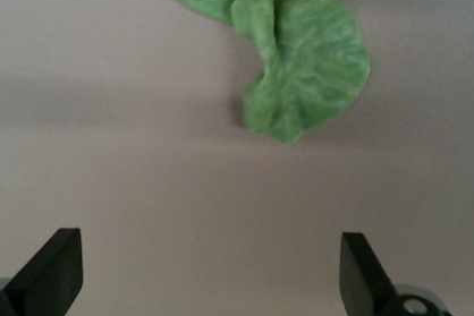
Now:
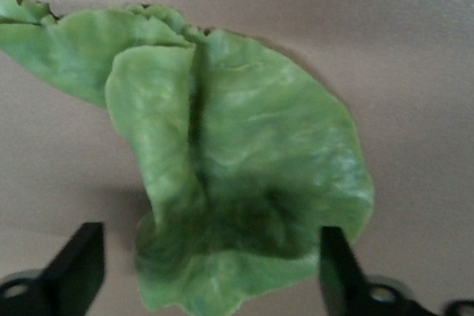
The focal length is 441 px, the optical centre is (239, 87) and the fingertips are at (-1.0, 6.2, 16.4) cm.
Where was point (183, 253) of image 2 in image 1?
[272, 98]
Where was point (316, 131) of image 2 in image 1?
[337, 27]
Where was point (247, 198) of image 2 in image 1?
[303, 68]
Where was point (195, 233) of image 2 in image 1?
[278, 87]
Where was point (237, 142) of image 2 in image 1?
[298, 33]
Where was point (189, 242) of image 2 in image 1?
[274, 94]
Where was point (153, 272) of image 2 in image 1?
[257, 111]
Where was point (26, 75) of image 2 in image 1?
[184, 10]
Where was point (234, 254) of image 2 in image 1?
[297, 102]
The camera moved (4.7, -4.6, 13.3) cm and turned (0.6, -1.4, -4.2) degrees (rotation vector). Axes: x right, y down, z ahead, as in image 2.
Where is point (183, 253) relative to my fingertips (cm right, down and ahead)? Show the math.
Same point in image 1: (272, 98)
Lens distortion: small
Corrected for the turn = (272, 98) rotated by (-0.6, 1.4, 4.2) degrees = (282, 105)
Disparity in y = 105 − 253 = -148 px
Pixels from centre = 105 − 87 = 18 px
Depth = (focal length × move down − pixels from centre × move ahead) / disparity = (441 × (-4.6) − 18 × 13.3) / (-148) = (-2028.6 − 239.4) / (-148) = -2268 / (-148) = 15.3 cm
Right of the camera = (x − centre x) × depth / focal length = (183 − 239) × 15.3 / 441 = -1.9 cm
Down from the camera = (y − centre y) × depth / focal length = (253 − 87) × 15.3 / 441 = 5.8 cm
From the fingertips = (right, down, depth) − fingertips = (-1.9, 5.8, 15.3) − (-1.0, 6.2, 16.4) = (-0.9, -0.4, -1.1) cm
If I closed now, would that point be between the fingertips? yes
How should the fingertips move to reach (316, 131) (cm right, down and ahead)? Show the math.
Same point in image 1: (337, 27)
Lens distortion: small
Corrected for the turn = (337, 27) rotated by (-0.6, 1.4, 4.2) degrees = (352, 39)
Disparity in y = 39 − 131 = -92 px
Pixels from centre = 39 − 87 = -48 px
Depth = (focal length × move down − pixels from centre × move ahead) / disparity = (441 × (-4.6) − (-48) × 13.3) / (-92) = (-2028.6 − (-638.4)) / (-92) = -1390.2 / (-92) = 15.1 cm
Right of the camera = (x − centre x) × depth / focal length = (316 − 239) × 15.1 / 441 = 2.6 cm
Down from the camera = (y − centre y) × depth / focal length = (131 − 87) × 15.1 / 441 = 1.5 cm
From the fingertips = (right, down, depth) − fingertips = (2.6, 1.5, 15.1) − (-1.0, 6.2, 16.4) = (3.6, -4.7, -1.3) cm
If I closed now, would that point be between the fingertips? no
